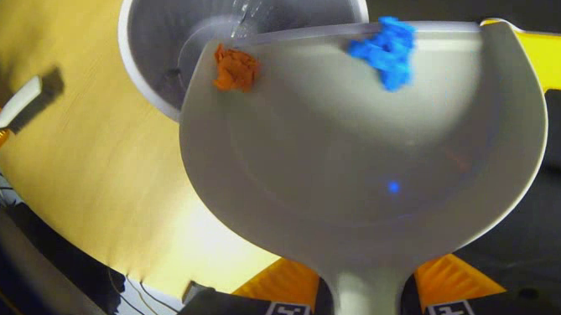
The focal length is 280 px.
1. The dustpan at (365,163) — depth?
15.5 centimeters
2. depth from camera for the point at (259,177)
17.3 centimeters
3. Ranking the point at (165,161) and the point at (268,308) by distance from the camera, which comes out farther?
The point at (165,161)
